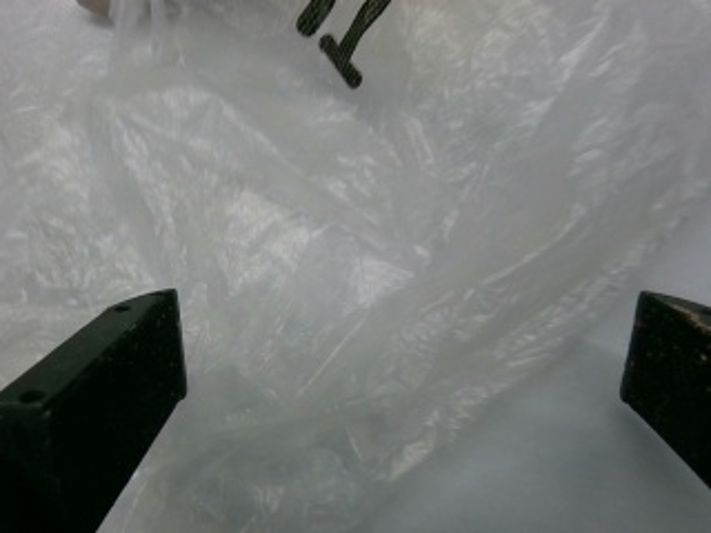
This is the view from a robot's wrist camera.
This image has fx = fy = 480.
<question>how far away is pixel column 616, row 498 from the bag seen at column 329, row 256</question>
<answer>8 cm</answer>
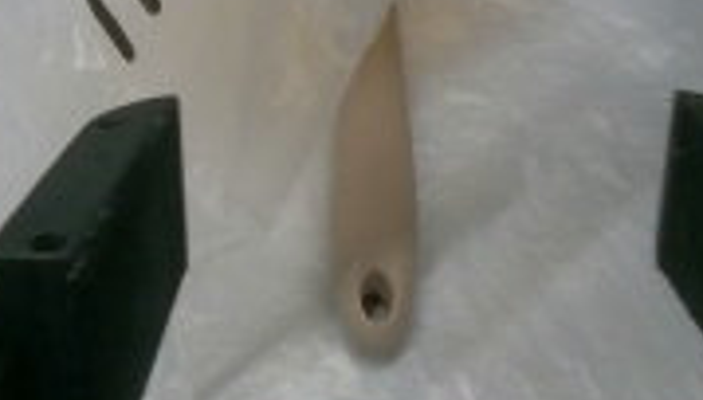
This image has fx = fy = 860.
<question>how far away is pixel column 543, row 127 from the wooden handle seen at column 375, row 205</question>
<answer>7 cm</answer>
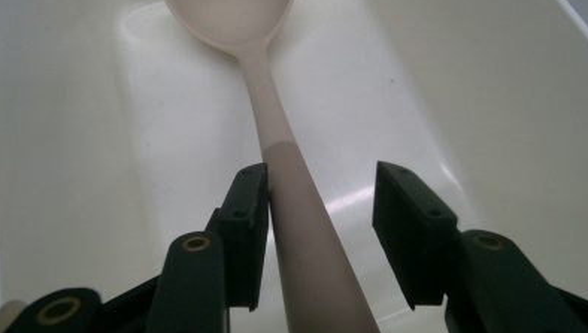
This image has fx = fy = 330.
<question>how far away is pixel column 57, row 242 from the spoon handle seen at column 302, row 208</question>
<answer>8 cm</answer>
